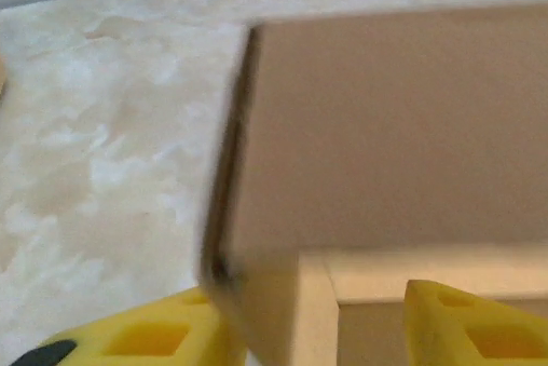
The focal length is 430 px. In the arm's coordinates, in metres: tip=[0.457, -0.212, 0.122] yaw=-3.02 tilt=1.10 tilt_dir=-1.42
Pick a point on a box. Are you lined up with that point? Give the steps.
Box: pixel (483, 151)
Where the gripper would land if lowered vertically: (327, 300)
Gap right in the picture ≈ 0.024 m
Gap up in the picture ≈ 0.006 m
Picture right, in the arm's axes = (cos(yaw), sin(yaw)) = (cos(-3.02), sin(-3.02)) = (-0.993, -0.121)
Picture up, in the arm's axes = (-sin(yaw), cos(yaw)) = (0.121, -0.993)
Move = gap right * picture right + gap up * picture up = 0.024 * (-0.993, -0.121) + 0.006 * (0.121, -0.993) = (-0.023, -0.009) m
New position = tip + move = (0.457, -0.212) + (-0.023, -0.009) = (0.434, -0.221) m
Distance to move = sqrt((-0.023)^2 + (-0.009)^2) = 0.025 m
Lined up (within 0.02 m)? 0.025 >= 0.02, so no
